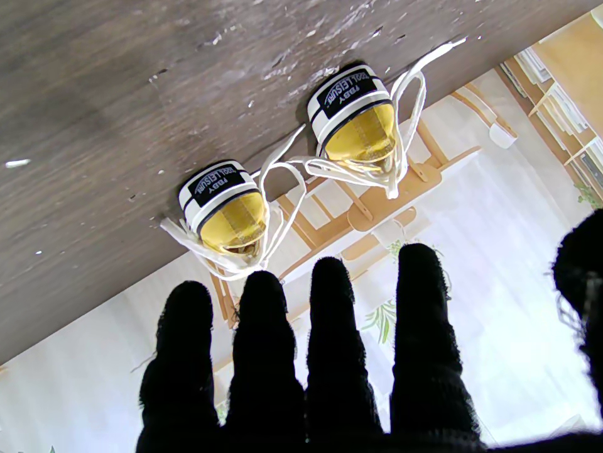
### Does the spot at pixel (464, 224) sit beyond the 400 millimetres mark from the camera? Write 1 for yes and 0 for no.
1

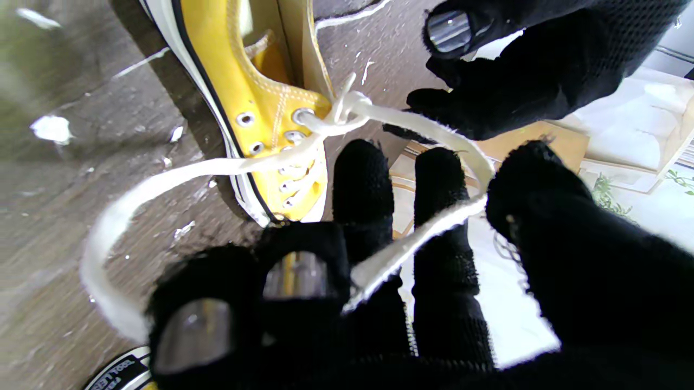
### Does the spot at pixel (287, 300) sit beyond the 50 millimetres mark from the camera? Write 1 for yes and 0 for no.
1

